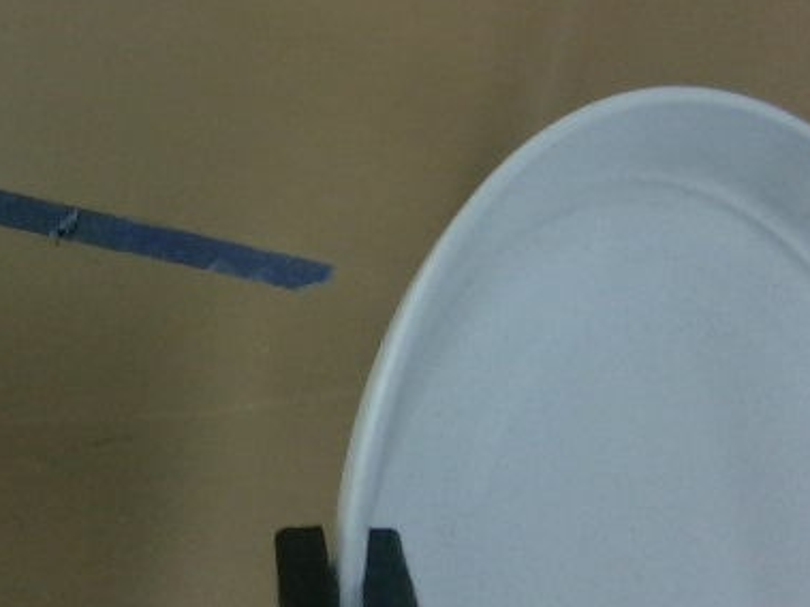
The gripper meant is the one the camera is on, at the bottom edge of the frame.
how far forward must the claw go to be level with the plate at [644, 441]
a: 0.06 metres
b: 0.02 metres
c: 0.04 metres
c
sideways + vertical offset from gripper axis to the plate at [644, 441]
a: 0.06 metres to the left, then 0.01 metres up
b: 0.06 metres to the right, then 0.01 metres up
b
